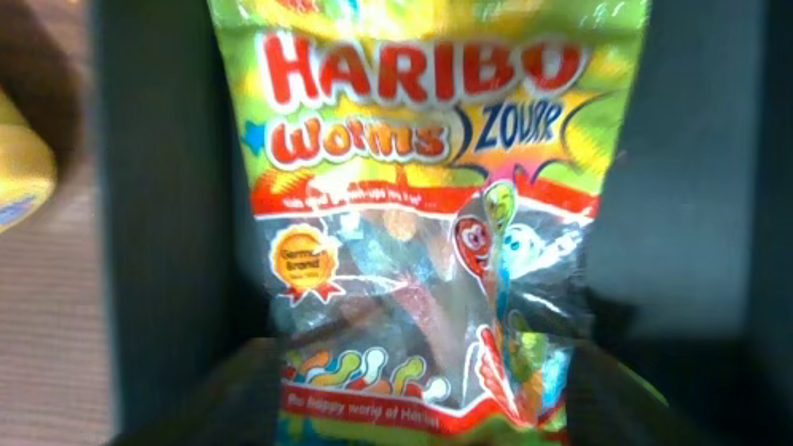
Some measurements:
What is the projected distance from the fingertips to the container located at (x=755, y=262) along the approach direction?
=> 8.1 cm
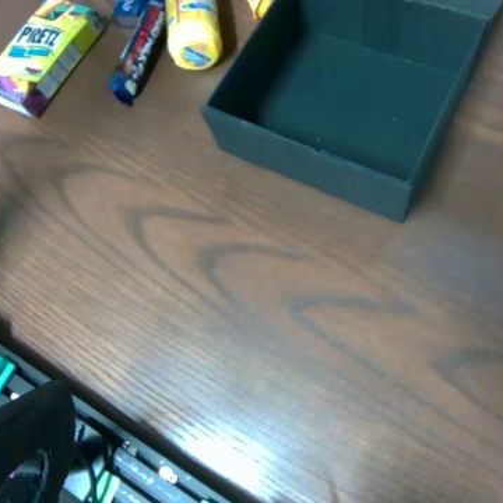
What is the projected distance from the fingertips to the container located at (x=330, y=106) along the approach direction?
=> 42.5 cm
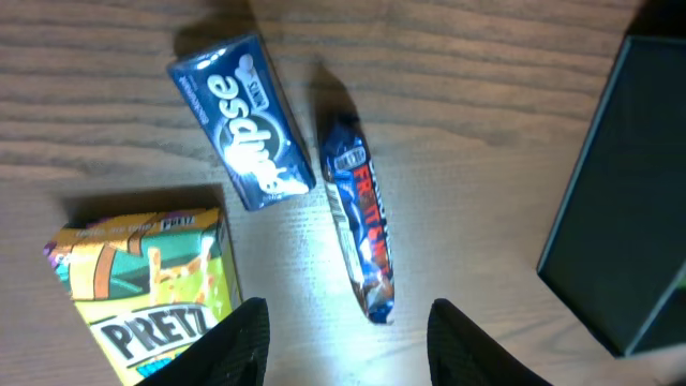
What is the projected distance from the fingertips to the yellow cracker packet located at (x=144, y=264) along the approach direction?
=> 7.0 cm
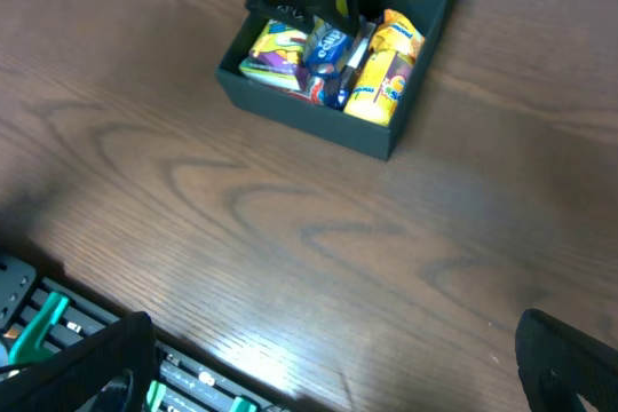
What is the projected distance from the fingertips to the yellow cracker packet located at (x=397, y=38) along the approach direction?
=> 38.6 cm
